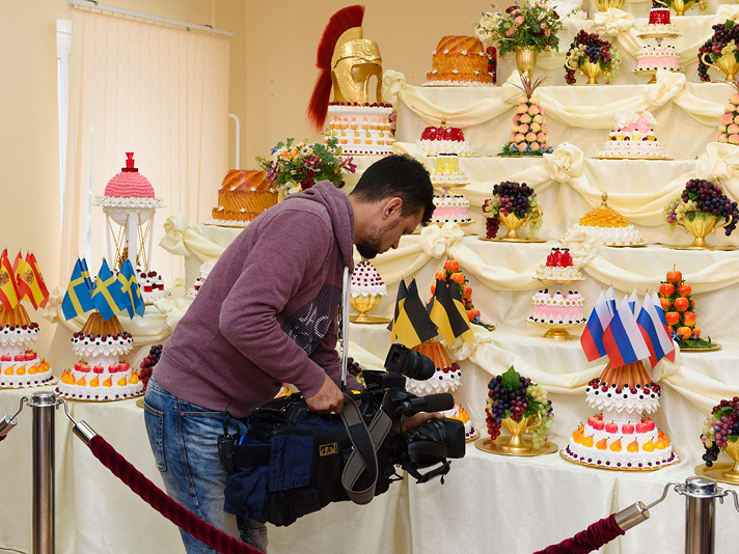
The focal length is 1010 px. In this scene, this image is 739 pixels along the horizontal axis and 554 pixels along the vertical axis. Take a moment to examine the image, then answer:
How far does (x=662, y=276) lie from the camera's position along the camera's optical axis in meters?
3.90

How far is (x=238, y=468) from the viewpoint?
2217 mm

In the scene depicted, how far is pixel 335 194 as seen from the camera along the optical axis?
2293mm

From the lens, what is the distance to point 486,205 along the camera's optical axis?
4.40 m

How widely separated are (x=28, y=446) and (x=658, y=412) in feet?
8.21

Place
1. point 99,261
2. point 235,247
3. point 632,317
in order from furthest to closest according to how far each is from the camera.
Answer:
point 99,261 → point 632,317 → point 235,247

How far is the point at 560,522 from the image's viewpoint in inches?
128

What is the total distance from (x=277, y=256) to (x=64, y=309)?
7.46 ft

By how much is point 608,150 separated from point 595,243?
70cm

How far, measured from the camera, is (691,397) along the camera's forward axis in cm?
339

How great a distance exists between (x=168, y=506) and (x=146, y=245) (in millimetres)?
4671

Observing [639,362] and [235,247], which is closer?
[235,247]

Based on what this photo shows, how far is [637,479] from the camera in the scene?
3145mm

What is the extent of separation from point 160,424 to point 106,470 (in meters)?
1.73

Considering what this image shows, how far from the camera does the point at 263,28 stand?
311 inches

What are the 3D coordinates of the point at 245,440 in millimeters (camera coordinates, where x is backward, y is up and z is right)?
(-2248, -365, -277)

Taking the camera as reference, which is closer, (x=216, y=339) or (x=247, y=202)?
(x=216, y=339)

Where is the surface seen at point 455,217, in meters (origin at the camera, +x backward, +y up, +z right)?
(-4.44, 0.26, 0.38)

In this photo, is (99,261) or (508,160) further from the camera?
(99,261)

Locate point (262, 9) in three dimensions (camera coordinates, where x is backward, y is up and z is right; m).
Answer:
(-7.91, 2.10, -0.84)

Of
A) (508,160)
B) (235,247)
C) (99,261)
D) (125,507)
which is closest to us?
(235,247)

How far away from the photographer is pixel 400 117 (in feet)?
16.9

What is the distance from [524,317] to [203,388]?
211cm
